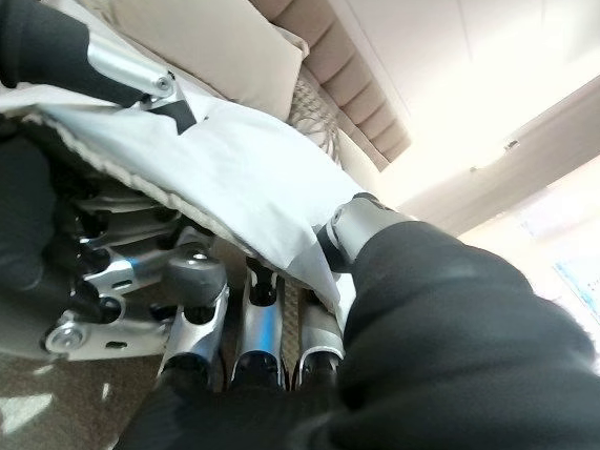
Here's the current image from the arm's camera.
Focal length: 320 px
### Is it more than 8.1 cm from the camera to the spot at <105, 105>?
Yes.

### For the log: distance between the spot at <201, 331> and the spot at <102, 124> in centimetres? Answer in a sentence.
The distance of the spot at <201, 331> from the spot at <102, 124> is about 7.7 cm.

### i need the depth for the spot at <102, 124>
Report lengths in centimetres. Tell me briefly.
The spot at <102, 124> is at a depth of 10.8 cm.

### Give me the depth of the spot at <24, 149>. Report lengths in centimetres. Tell me briefly.
The depth of the spot at <24, 149> is 10.3 cm.

### I want to know how far the spot at <69, 172> is from the camera. Report lengths in centimetres. Answer in a sentence.
From the viewpoint of this photo, the spot at <69, 172> is 11.7 cm away.

### please estimate depth for the spot at <38, 123>
Report lengths in centimetres. Answer in a sentence.
The picture puts the spot at <38, 123> at a depth of 10.3 cm.

